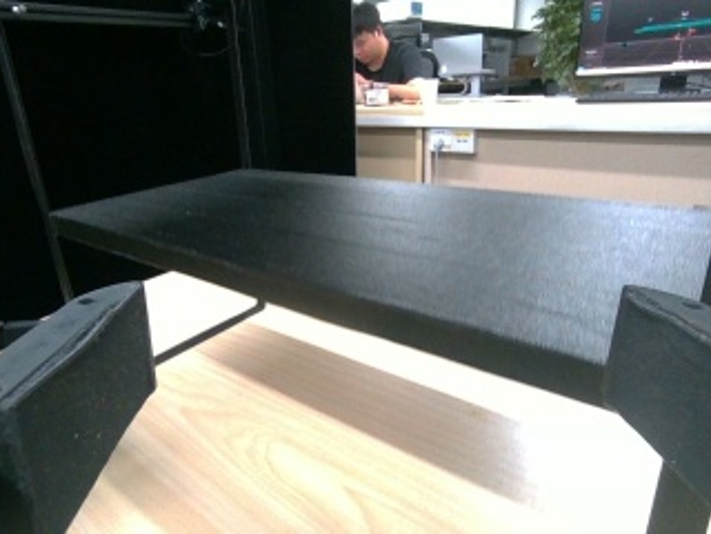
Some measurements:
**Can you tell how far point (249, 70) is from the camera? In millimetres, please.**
1344

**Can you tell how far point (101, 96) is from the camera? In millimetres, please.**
1158

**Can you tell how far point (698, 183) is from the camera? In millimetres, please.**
1177

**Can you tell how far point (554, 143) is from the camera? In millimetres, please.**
1346

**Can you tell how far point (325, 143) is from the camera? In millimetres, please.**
1463

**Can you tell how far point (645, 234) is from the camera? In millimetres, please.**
203

